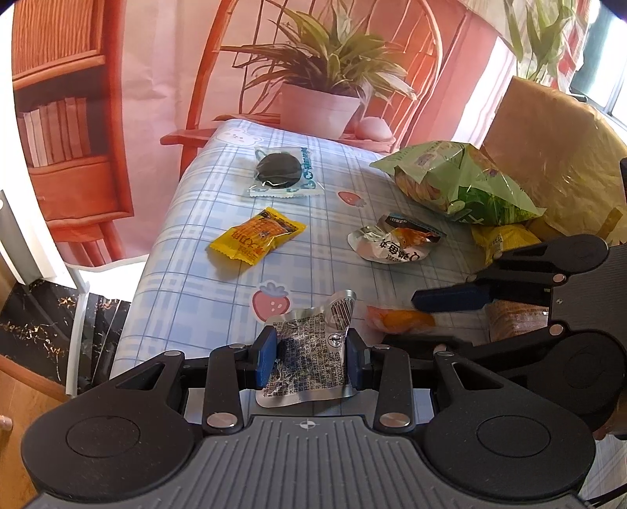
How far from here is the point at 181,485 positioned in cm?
3.9

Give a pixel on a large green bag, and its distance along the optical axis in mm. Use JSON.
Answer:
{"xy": [462, 184], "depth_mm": 247}

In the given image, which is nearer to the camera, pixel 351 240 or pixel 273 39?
pixel 351 240

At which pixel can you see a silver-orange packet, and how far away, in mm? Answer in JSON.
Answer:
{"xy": [392, 241], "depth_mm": 235}

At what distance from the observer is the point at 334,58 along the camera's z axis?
1.201 feet

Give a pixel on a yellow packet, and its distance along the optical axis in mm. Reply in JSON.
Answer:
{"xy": [257, 237], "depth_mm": 203}

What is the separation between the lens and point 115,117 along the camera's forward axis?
12.52 inches

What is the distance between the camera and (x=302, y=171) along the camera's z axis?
26.6 centimetres

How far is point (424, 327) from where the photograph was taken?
19.3 cm

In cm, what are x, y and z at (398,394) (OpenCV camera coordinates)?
(2.4, 3.5, 6.9)

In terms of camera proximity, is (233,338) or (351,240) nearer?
(233,338)

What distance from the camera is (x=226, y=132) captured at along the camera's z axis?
349mm

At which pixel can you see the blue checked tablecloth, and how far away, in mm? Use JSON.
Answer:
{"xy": [188, 274], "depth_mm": 185}

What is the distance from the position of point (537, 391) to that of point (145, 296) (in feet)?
0.707

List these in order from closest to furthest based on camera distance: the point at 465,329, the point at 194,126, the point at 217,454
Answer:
the point at 217,454
the point at 465,329
the point at 194,126

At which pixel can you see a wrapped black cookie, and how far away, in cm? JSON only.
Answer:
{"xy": [280, 170], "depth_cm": 26.8}

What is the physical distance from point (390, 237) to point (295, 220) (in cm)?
8.1

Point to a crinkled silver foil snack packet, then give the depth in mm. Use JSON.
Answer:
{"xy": [310, 349], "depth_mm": 145}

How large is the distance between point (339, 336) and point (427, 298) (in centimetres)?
8.3

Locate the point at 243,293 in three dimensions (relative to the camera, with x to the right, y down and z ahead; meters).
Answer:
(-0.041, 0.019, 0.186)

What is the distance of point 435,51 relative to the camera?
0.380 m

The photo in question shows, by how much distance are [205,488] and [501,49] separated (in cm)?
72.0

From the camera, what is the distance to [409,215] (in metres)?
0.301
